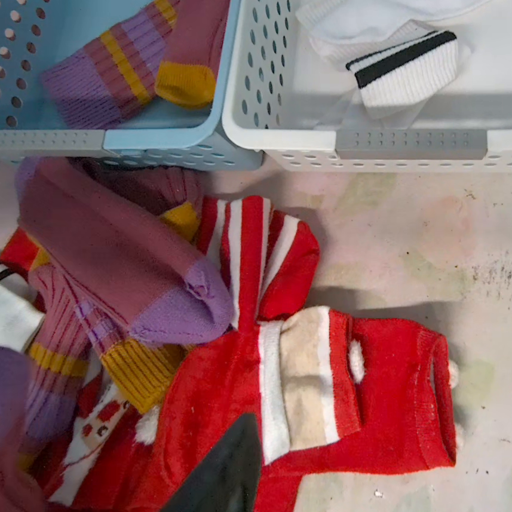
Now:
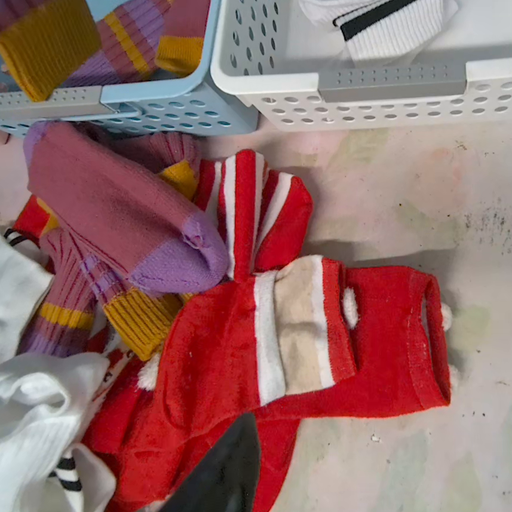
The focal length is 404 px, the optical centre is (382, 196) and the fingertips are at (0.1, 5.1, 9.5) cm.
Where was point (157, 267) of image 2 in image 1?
[159, 319]
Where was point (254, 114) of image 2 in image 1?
[261, 154]
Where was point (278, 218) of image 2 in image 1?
[283, 264]
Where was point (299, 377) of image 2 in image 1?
[303, 432]
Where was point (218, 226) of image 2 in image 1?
[221, 270]
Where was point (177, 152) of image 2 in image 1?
[180, 191]
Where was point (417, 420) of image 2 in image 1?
[421, 477]
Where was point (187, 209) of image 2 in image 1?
[190, 257]
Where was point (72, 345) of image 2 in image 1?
[65, 393]
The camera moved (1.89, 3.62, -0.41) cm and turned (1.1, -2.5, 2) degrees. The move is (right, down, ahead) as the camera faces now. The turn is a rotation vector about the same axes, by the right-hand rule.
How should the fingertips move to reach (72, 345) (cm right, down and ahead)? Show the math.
Match in image 1: (65, 393)
Lens distortion: small
Without the rotation = (65, 393) rotated by (-1.1, 2.5, -2) degrees = (97, 407)
Parallax in y = 407 - 345 = 62 px
Pixels from centre = 407 - 196 = 211 px
Depth = (focal length · move down - pixels from centre · move ahead) / parallax = (404 · 3.62 - 211 · (-0.41)) / 62 = (1462.48 - (-86.51)) / 62 = 1548.99 / 62 = 25.0 cm
Right of the camera ≈ -19.3 cm
Down from the camera ≈ 8.6 cm
From the fingertips = (right, down, depth) - fingertips = (-19.3, 8.6, 25.0) - (0.1, 5.1, 9.5) = (-19.4, 3.5, 15.5) cm
If I closed now, would that point be between the fingertips? no
